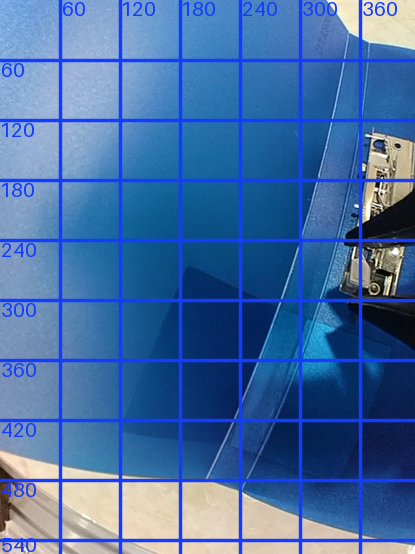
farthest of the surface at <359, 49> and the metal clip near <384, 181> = the surface at <359, 49>
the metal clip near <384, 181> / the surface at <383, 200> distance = 1.2 cm
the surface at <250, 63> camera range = 10.3 cm
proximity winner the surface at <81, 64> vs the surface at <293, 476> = the surface at <81, 64>
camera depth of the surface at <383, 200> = 13.2 cm
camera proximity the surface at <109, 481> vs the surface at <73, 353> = the surface at <73, 353>
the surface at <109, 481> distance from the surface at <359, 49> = 34.4 cm
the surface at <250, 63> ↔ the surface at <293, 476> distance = 19.0 cm
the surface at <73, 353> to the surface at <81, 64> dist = 8.2 cm
